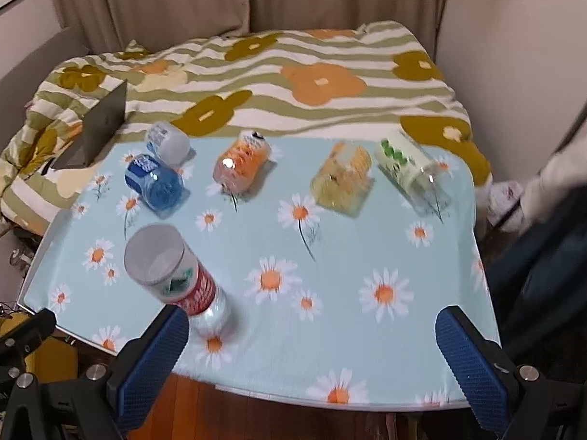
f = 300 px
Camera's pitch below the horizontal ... 54°
